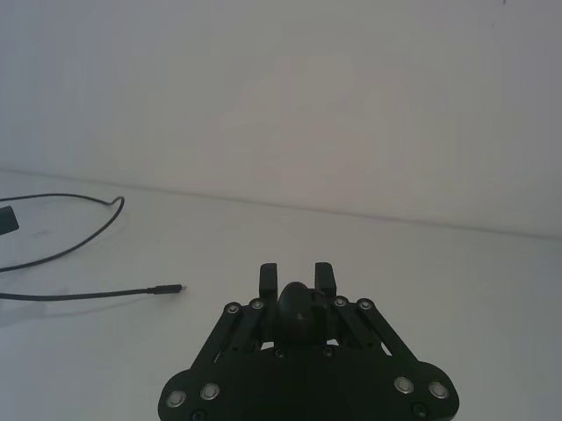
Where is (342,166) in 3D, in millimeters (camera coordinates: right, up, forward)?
(106, 78, 610)

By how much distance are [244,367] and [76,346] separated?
1.215ft

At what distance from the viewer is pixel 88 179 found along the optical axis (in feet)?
2.413

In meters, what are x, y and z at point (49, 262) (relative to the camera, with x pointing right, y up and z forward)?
(-0.343, -0.077, 0.503)

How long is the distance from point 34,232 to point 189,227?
25.0 cm

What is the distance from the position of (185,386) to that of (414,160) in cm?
55.6

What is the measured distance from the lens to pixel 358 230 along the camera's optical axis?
60.0cm

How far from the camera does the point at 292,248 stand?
0.551m

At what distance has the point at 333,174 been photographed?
621 millimetres

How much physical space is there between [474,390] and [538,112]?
408mm

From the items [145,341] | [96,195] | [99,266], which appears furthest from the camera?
[96,195]

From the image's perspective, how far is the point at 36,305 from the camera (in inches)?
17.08

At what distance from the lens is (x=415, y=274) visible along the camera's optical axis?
506 millimetres

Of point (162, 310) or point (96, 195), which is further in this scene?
point (96, 195)

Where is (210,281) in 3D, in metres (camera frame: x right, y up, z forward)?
(-0.101, -0.100, 0.481)

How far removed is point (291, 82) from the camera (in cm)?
55.4

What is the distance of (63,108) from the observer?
2.170ft

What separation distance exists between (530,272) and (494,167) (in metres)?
0.172

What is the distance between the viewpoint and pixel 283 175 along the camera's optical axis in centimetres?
64.3

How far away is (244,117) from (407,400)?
0.556 metres

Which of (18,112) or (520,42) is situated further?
(18,112)

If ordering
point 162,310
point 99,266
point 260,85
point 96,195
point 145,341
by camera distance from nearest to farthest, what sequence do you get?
point 145,341
point 162,310
point 99,266
point 260,85
point 96,195
